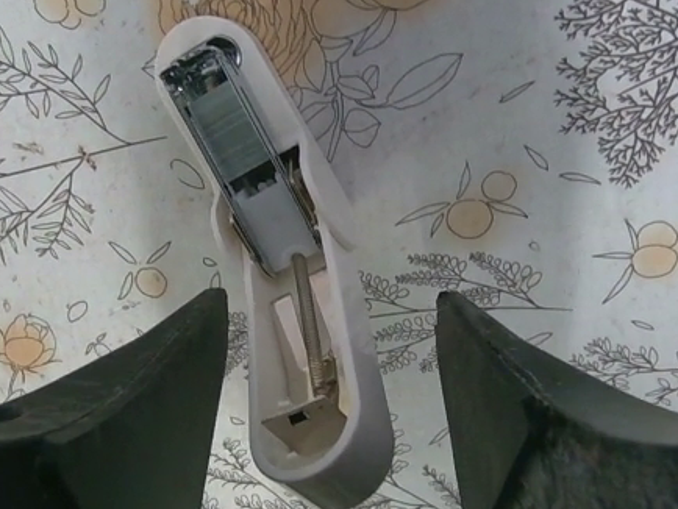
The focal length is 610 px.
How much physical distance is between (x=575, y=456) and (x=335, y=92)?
10.8cm

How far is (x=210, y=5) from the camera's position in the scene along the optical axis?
0.481 feet

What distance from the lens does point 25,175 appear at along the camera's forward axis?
0.166m

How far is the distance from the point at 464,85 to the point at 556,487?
0.334 ft

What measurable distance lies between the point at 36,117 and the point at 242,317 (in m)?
0.077

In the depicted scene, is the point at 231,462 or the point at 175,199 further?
the point at 231,462

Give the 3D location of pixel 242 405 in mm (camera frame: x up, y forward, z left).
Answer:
(-44, 181, 28)

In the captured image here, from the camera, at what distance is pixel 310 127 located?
0.503 feet

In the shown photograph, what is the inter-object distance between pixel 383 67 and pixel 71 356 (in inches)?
4.86

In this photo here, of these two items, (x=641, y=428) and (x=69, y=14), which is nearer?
(x=641, y=428)

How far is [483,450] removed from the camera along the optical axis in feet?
0.338

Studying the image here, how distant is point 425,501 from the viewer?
18.4 cm

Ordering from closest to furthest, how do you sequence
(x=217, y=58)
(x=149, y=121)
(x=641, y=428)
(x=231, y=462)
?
(x=641, y=428) < (x=217, y=58) < (x=149, y=121) < (x=231, y=462)

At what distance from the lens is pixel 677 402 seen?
16.5cm

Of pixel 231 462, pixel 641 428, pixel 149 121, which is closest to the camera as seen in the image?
pixel 641 428

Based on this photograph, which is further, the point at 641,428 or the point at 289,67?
the point at 289,67

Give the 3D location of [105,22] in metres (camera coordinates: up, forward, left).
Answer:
(0.058, 0.151, 0.059)

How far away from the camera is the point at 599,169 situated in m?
0.149

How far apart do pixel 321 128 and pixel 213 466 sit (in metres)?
0.108

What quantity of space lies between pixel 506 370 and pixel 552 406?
0.59 inches

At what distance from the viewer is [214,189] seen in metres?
0.150

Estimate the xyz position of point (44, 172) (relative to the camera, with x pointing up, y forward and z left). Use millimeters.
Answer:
(22, 165, 81)

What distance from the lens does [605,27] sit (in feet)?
0.455
